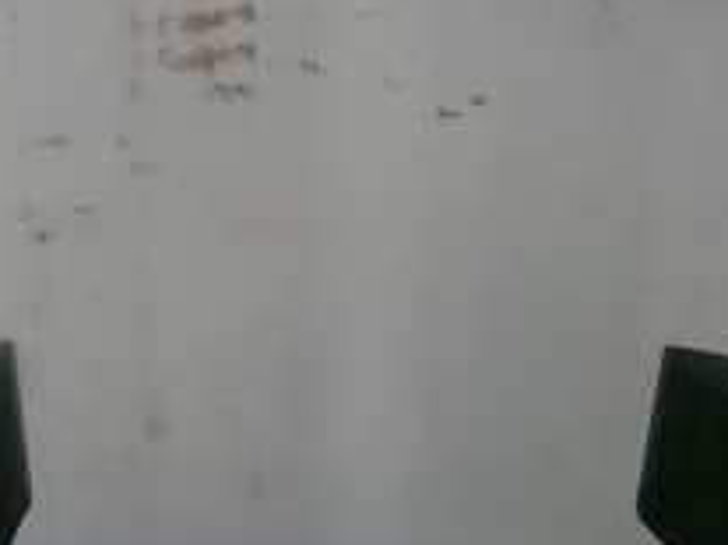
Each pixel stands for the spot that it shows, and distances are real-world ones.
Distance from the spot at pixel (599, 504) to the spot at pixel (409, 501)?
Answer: The distance from the spot at pixel (409, 501) to the spot at pixel (599, 504) is 2.6 in.
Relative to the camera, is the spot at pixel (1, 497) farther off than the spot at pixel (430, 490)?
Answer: No.
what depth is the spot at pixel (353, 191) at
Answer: From where the picture was taken, the spot at pixel (353, 191) is about 9.9 in away.
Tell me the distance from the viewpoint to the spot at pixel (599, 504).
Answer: The camera depth at the spot at pixel (599, 504) is 10.8 in.
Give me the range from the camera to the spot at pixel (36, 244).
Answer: From the viewpoint of this photo, the spot at pixel (36, 244) is 9.7 in away.
